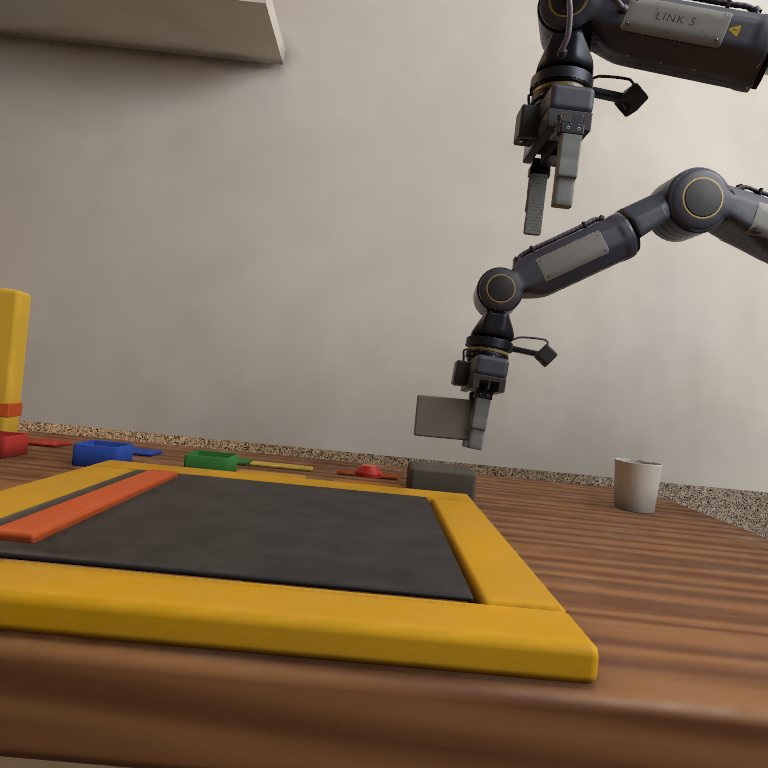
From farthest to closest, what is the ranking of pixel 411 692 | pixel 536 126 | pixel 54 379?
1. pixel 54 379
2. pixel 536 126
3. pixel 411 692

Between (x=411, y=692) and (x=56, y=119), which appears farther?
(x=56, y=119)

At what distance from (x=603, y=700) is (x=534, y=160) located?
63.4cm

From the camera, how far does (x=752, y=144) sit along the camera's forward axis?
4.945 ft

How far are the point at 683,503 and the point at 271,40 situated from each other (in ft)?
8.062

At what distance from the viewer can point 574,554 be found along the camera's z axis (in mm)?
609

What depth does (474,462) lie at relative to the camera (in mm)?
1495

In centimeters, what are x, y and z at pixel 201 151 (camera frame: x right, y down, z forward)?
(-44.2, -56.3, 148.6)

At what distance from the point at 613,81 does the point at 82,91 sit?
4.233 ft

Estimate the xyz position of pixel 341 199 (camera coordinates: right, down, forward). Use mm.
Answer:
(-103, -448, 1491)

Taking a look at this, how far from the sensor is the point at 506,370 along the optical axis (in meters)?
0.862

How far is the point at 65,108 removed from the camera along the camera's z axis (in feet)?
4.861

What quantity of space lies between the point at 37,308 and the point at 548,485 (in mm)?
1246

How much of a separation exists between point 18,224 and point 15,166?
14.0cm

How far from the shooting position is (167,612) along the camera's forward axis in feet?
1.053

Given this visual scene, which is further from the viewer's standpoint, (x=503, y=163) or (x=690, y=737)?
(x=503, y=163)

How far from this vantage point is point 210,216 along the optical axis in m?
1.487

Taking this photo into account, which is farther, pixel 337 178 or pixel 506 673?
pixel 337 178

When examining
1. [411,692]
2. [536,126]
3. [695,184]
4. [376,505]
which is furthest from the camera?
[695,184]

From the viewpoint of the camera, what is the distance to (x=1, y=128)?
4.853ft

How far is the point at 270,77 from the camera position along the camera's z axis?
1489 mm

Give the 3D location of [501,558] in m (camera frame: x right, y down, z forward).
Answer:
(0.092, 0.137, 0.483)

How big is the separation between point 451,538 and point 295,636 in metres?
0.243
